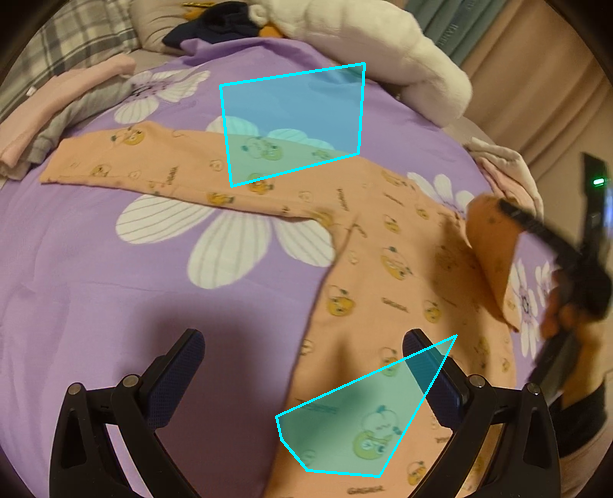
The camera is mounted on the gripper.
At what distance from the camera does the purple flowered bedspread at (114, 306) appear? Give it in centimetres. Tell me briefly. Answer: Estimated at 12.9 centimetres.
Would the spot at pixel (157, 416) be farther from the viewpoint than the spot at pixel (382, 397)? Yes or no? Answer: no
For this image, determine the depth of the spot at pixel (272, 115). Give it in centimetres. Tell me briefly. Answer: About 29.3 centimetres from the camera.
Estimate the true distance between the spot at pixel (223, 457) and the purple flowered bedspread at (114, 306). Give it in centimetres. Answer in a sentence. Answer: It's about 13.1 centimetres.
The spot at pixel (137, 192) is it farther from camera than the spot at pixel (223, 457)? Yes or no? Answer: yes
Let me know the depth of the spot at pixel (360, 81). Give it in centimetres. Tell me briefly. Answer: About 35.1 centimetres from the camera.
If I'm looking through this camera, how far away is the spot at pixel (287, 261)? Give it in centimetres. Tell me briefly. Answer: Somewhere near 20.0 centimetres.
